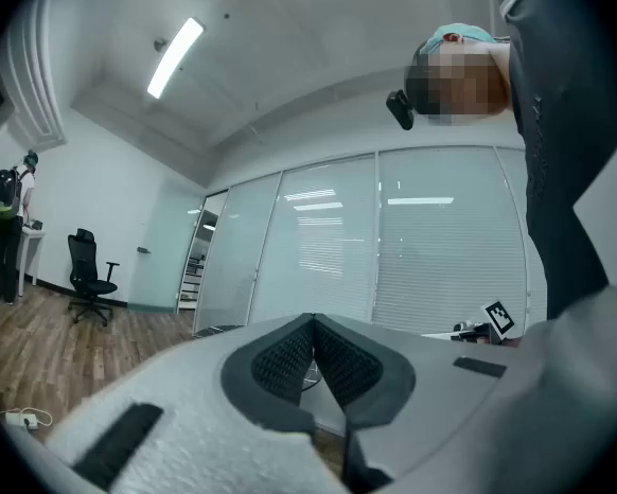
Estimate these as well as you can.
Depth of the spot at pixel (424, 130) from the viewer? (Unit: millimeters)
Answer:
1099 millimeters
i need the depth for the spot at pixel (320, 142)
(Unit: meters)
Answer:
1.669 meters
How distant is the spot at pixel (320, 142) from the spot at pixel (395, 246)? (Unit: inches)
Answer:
57.7 inches
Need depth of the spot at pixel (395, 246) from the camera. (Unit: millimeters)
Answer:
1045 millimeters
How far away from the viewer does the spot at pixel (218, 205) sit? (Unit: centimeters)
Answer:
292.0 centimeters
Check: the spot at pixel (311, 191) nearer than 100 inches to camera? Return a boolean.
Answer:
True
